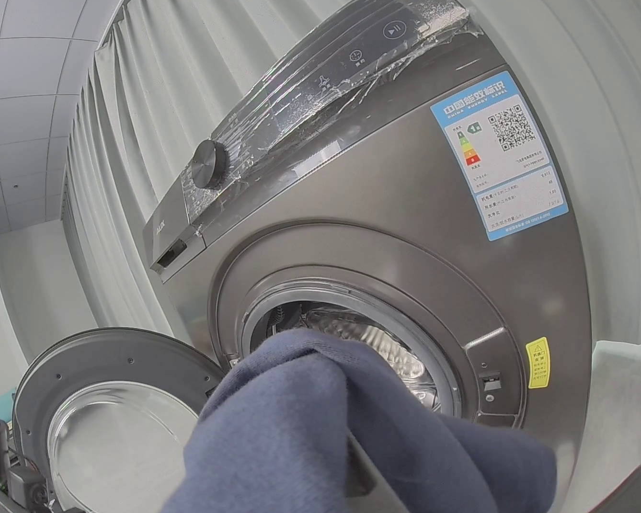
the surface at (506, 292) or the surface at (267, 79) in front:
The surface at (506, 292).
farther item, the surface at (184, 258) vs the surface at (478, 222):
The surface at (184, 258).
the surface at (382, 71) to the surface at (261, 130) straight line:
126 millimetres.
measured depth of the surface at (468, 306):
196 millimetres.
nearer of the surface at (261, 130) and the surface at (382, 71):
The surface at (382, 71).
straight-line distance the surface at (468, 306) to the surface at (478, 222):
73 millimetres.
